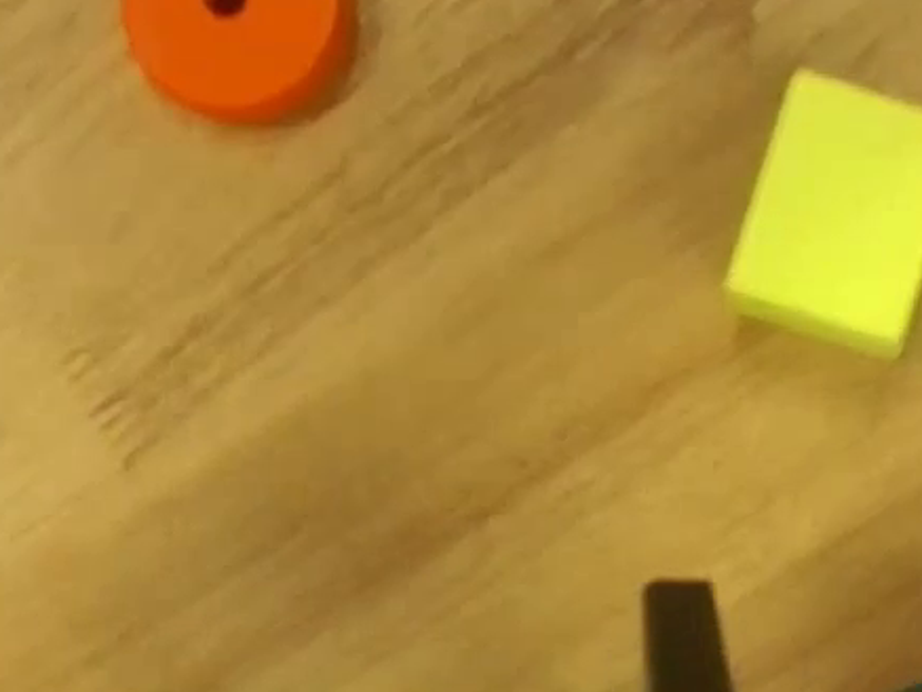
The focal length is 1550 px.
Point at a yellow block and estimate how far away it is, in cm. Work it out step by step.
Location: (863, 152)
Opposite edges: (808, 332), (883, 95)
Apparent span = sqrt((883 - 808)^2 + (332 - 95)^2) = 249 px
Actual span ≈ 3.7 cm
Depth = focal length * actual span / apparent span = 1550 * 3.7 / 249 = 23.0 cm
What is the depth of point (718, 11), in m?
0.260
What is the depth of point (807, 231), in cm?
23.3
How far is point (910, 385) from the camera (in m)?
0.263
